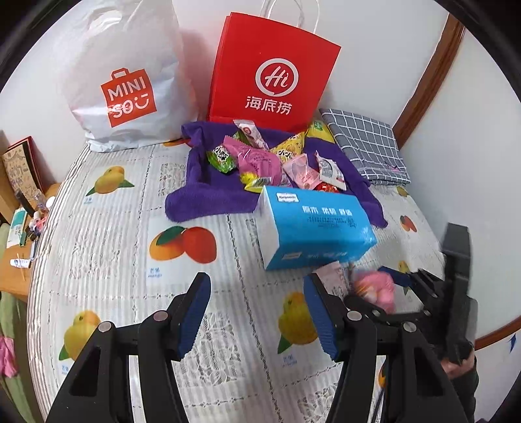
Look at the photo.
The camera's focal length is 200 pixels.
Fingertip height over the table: 0.091 m.
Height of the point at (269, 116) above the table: 0.063 m.
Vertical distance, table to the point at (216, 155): 0.026 m.
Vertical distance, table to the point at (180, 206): 0.022 m.
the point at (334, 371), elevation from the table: 0.000 m.
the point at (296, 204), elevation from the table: 0.059 m.
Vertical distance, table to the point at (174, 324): 0.127 m.
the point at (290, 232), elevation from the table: 0.055 m.
